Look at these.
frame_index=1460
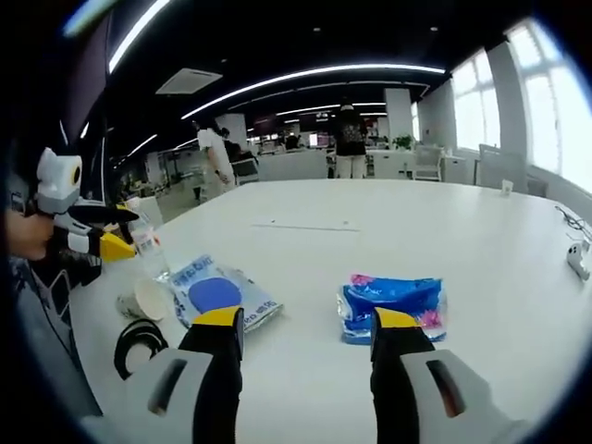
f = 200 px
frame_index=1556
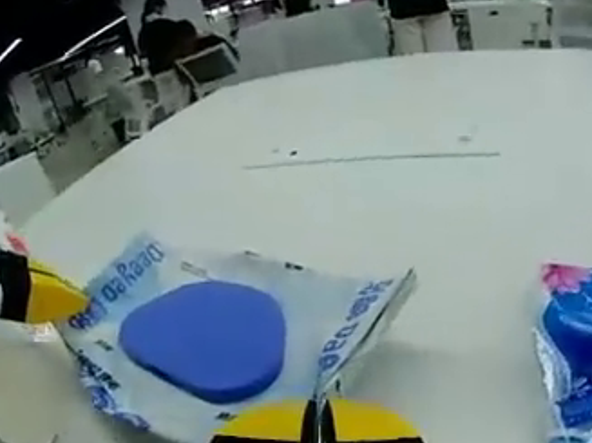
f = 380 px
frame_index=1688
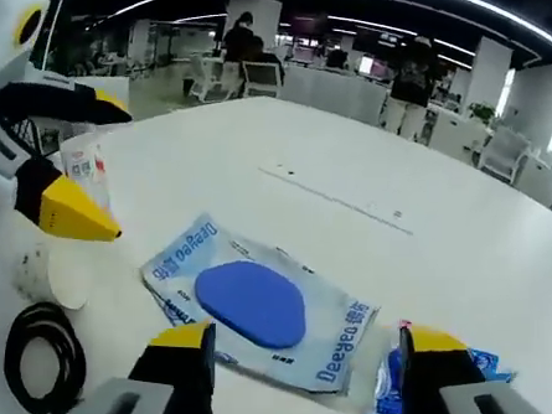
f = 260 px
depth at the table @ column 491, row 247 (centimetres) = 34
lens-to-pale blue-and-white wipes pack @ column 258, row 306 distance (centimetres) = 22
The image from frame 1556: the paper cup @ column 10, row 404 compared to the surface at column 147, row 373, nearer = surface at column 147, row 373
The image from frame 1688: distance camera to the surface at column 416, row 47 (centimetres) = 187
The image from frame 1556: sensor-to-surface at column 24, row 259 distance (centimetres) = 20
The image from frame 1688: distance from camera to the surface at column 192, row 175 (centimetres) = 42
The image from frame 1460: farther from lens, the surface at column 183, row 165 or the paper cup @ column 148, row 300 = surface at column 183, row 165
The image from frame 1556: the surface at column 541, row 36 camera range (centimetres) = 222
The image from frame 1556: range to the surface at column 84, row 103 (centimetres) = 494
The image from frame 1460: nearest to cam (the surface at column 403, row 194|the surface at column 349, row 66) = surface at column 403, row 194
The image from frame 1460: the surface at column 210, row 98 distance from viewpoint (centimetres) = 363
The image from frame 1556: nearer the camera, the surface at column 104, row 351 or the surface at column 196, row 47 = surface at column 104, row 351
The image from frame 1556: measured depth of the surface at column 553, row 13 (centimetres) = 197
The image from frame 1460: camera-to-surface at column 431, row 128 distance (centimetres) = 393
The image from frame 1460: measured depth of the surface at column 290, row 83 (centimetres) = 407
